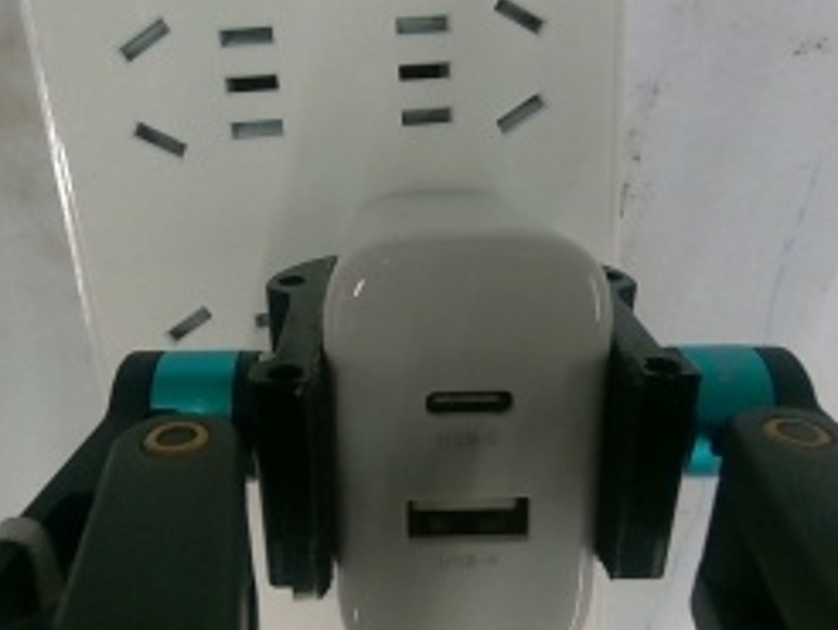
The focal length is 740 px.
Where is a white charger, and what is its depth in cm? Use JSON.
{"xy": [468, 301], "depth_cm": 8.4}
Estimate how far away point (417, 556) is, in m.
0.093
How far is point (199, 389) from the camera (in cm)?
8.2
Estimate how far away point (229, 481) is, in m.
0.068
